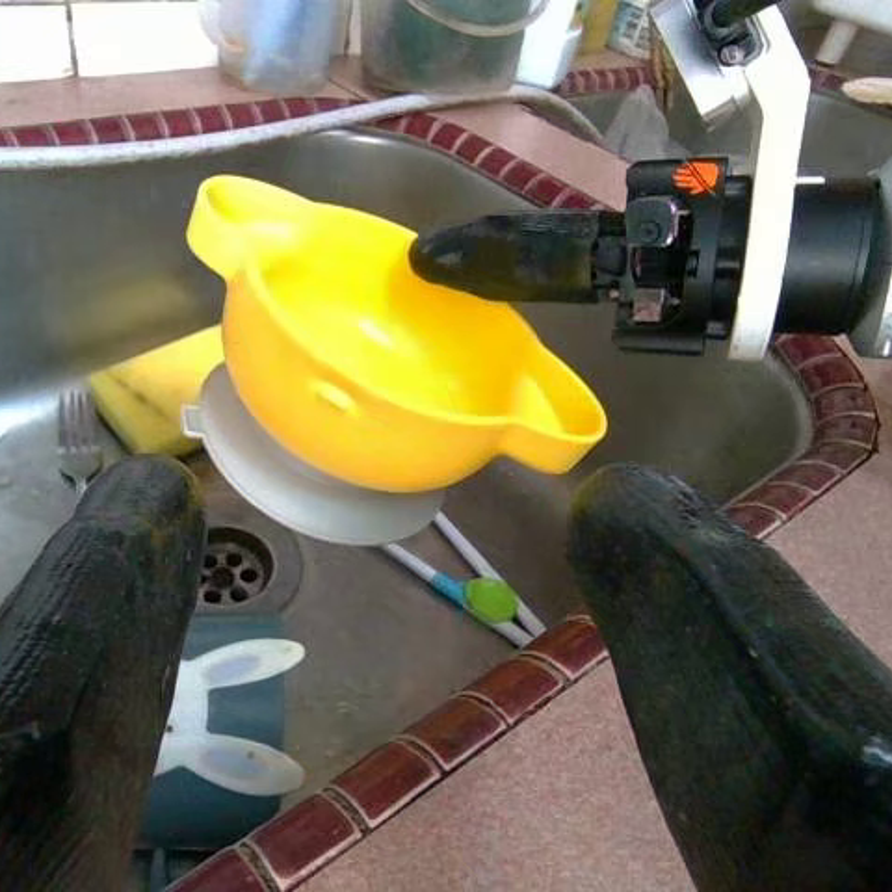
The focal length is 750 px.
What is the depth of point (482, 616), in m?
0.38
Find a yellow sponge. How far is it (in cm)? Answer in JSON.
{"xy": [140, 394], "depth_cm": 42.9}
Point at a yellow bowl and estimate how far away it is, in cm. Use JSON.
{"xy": [409, 352], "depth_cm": 28.1}
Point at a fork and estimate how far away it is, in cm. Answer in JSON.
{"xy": [78, 450], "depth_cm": 42.3}
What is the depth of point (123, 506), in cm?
8.6
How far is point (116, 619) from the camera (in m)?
0.07
